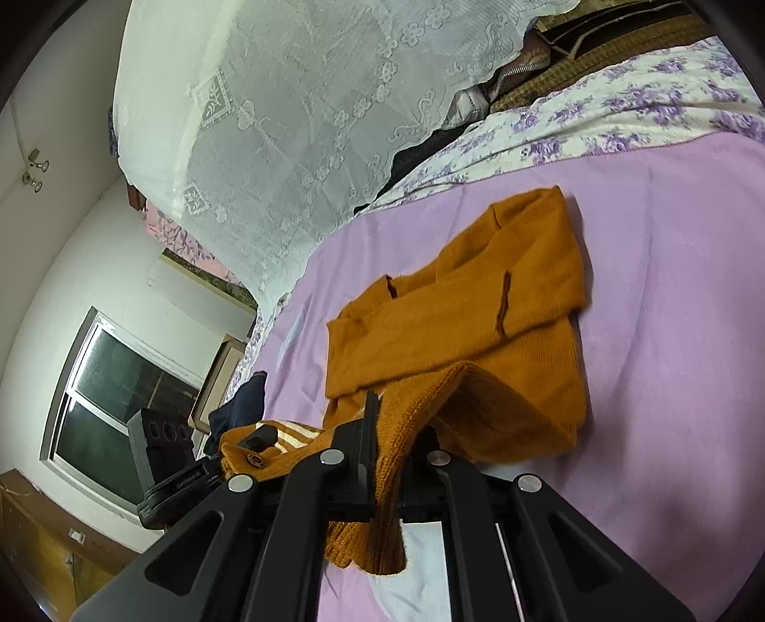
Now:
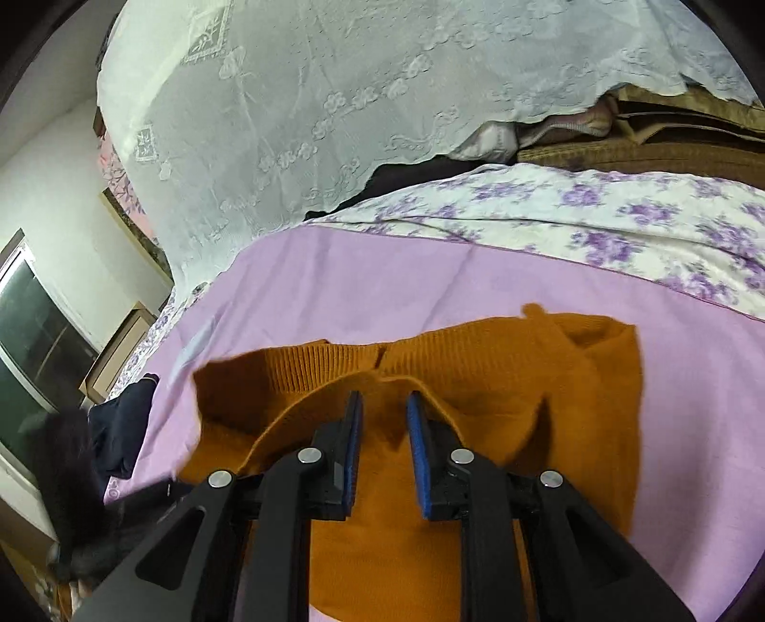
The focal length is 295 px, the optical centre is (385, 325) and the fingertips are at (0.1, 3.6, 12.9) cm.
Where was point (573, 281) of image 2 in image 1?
[526, 180]
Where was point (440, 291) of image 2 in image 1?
[451, 221]
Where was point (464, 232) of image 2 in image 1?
[458, 179]
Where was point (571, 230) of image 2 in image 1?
[521, 148]
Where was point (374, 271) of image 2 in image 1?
[410, 226]
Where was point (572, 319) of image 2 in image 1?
[514, 199]
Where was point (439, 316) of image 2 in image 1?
[452, 236]
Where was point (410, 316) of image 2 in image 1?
[436, 243]
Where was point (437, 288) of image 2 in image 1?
[448, 220]
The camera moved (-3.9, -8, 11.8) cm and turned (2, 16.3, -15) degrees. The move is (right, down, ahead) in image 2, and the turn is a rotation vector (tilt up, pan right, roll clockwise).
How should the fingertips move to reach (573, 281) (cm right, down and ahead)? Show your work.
In image 1: (526, 180)
Lens distortion: too large to triangulate
Depth by eye ≈ 19.5 cm
Right of the camera ≈ 14.8 cm
Down from the camera ≈ -3.4 cm
Offset = (right, down, depth) - fingertips = (14.8, -3.4, 19.5) - (0.1, 3.6, 12.9) = (14.7, -7.0, 6.6) cm
Between the fingers? no
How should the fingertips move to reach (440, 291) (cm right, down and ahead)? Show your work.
In image 1: (451, 221)
Lens distortion: too large to triangulate
Depth by eye ≈ 26.7 cm
Right of the camera ≈ 5.1 cm
Down from the camera ≈ -3.2 cm
Offset = (right, down, depth) - fingertips = (5.1, -3.2, 26.7) - (0.1, 3.6, 12.9) = (5.0, -6.8, 13.8) cm
Between the fingers? no
